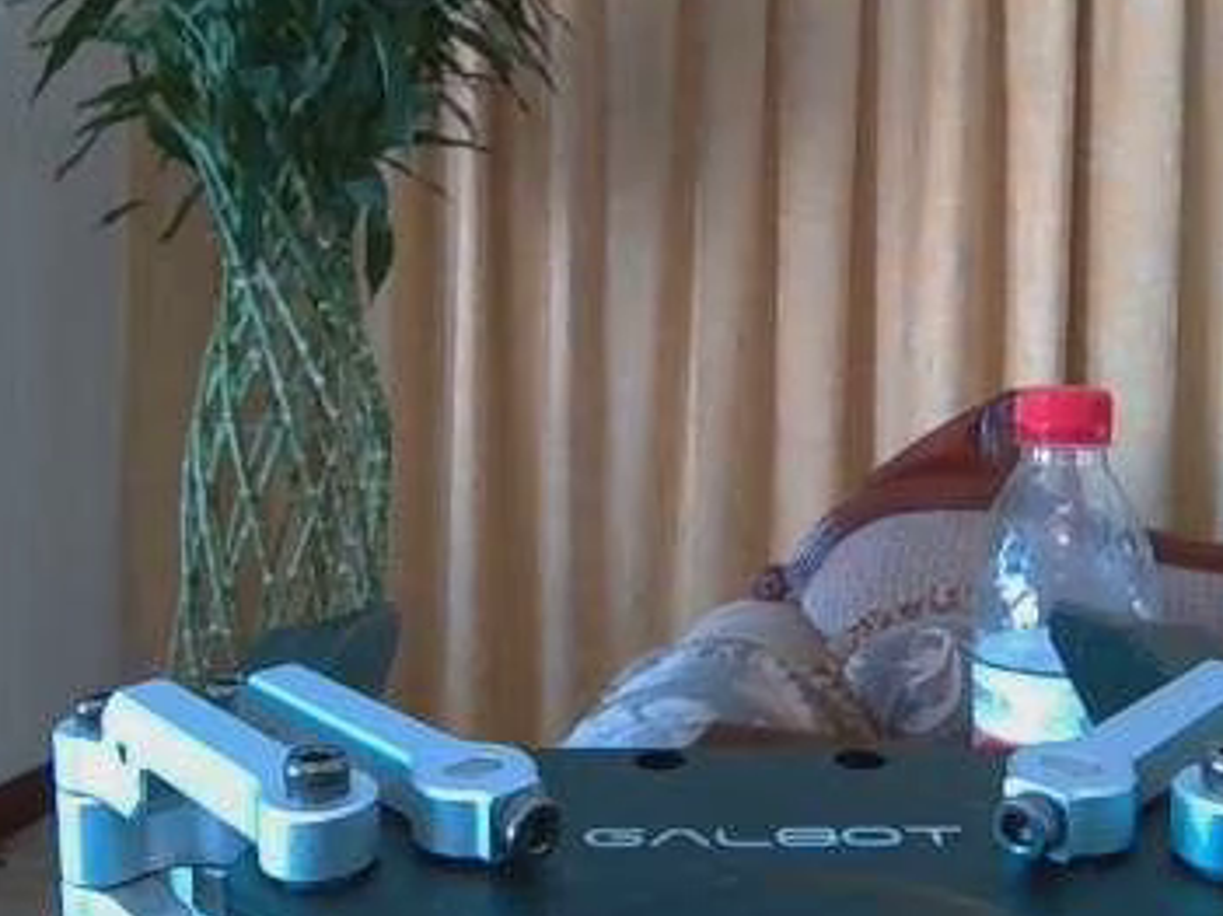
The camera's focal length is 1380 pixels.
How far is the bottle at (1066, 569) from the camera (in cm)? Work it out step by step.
Real span: about 5.6 cm
Opposite edges: (983, 569), (1151, 569)
Span in the image = 1151 - 983 = 168 px
Distance from the camera = focal length * real span / span in the image = 1380 * 5.6 / 168 = 46.0 cm
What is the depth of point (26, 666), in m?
2.61
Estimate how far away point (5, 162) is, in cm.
253.8
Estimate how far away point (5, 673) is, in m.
2.56
